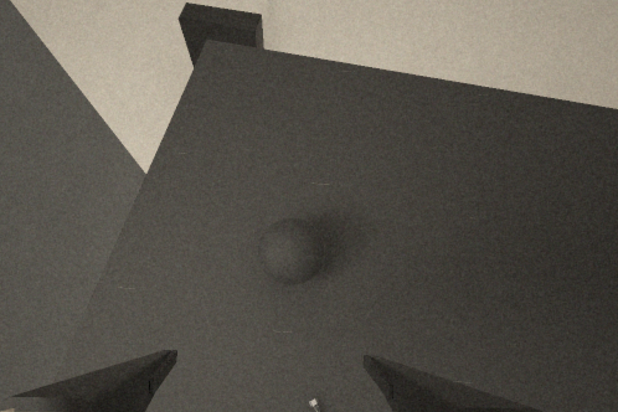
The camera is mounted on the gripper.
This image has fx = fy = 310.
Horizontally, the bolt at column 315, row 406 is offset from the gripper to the right.
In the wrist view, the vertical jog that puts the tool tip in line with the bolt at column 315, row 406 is 7cm down.
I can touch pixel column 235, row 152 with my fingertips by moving 3cm left, 15cm up and 18cm forward.
